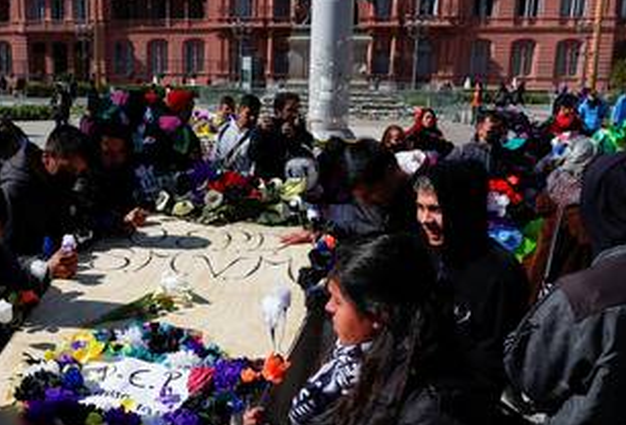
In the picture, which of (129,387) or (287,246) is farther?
(287,246)

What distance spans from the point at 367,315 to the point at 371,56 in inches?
1858

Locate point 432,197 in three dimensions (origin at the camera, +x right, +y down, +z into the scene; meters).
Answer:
(0.45, -0.06, 2.86)

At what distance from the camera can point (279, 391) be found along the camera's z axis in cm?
286

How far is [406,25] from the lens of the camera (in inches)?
1842

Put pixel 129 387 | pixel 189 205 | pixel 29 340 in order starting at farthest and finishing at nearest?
1. pixel 189 205
2. pixel 29 340
3. pixel 129 387

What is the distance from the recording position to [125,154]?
4.61m

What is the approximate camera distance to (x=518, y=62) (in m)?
47.3

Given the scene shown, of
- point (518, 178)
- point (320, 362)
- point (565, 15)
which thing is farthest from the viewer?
point (565, 15)

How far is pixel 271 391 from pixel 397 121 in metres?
23.3

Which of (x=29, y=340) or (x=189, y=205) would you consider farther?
(x=189, y=205)

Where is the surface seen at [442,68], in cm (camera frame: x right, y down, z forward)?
(807, -914, 4749)

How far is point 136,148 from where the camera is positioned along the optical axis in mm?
5064

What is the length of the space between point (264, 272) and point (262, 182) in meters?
1.91

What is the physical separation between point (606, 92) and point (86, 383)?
44.8 metres

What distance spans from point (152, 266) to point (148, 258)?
5.0 inches

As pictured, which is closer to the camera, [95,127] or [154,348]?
[154,348]

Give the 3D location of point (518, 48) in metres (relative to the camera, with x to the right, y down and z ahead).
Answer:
(12.55, -10.18, 47.05)

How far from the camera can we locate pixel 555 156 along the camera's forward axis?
7.06m

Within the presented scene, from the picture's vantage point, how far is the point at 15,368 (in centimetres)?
250

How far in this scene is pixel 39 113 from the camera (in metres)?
27.4

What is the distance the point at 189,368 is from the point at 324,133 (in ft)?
31.3

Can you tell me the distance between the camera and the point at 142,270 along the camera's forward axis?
3.66 metres
